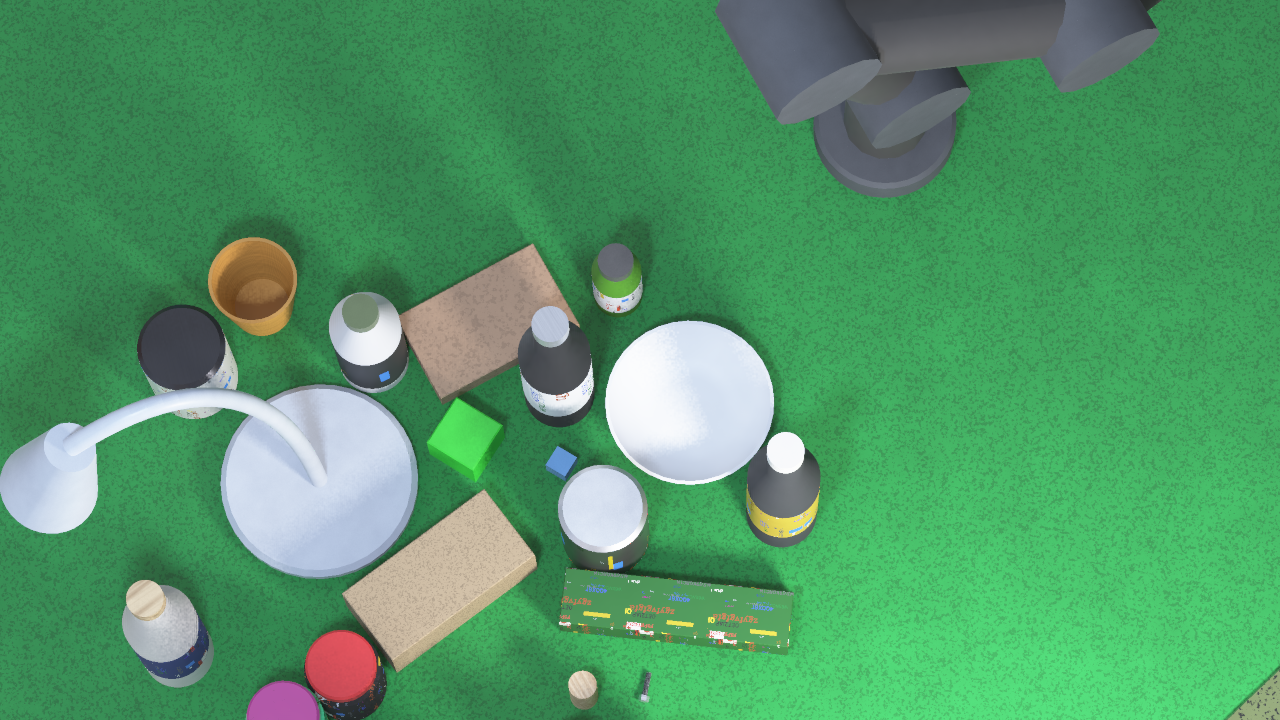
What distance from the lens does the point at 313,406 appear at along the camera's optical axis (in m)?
3.817

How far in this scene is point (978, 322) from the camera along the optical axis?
3844mm

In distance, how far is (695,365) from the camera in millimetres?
3834

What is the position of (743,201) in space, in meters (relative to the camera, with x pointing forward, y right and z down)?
(3.874, 0.089, -0.137)

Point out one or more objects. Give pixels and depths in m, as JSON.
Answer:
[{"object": "bottle", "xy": [369, 342], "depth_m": 3.715}, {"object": "cup", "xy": [254, 285], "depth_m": 3.858}]

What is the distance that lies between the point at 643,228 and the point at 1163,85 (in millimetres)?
469

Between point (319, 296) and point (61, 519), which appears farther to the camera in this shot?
point (319, 296)

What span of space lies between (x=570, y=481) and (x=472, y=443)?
0.115m

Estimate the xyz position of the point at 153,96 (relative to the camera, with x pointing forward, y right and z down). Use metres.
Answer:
(3.907, -0.423, -0.229)

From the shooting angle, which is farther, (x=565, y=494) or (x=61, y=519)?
(x=565, y=494)

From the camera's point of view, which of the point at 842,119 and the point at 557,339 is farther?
the point at 842,119

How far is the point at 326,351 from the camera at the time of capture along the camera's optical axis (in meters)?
3.847

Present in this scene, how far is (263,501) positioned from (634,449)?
0.317 metres

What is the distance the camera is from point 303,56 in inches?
154.07

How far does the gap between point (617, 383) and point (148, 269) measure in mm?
420

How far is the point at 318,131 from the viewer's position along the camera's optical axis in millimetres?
3896

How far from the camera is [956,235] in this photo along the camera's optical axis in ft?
12.676

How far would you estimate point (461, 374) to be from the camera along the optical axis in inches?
150.23
